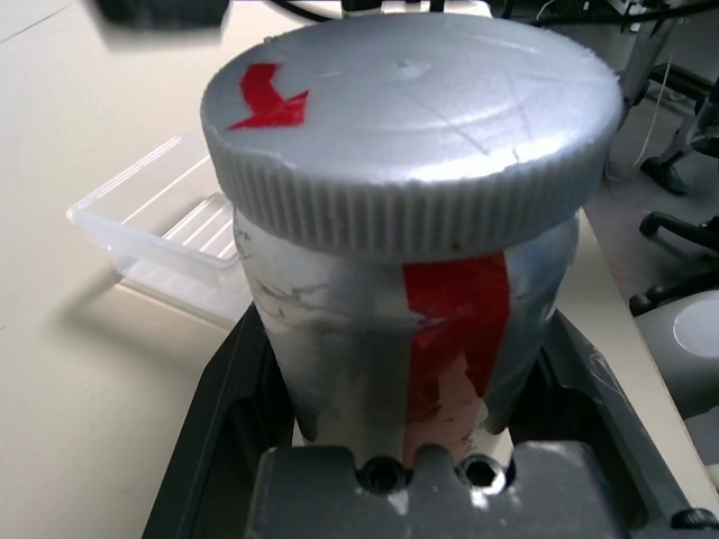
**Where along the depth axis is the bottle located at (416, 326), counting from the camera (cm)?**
6.0 centimetres

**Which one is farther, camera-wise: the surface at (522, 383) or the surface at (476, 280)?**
the surface at (522, 383)

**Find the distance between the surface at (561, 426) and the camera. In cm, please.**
8.2 centimetres

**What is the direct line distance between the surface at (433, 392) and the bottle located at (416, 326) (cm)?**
1.7 centimetres

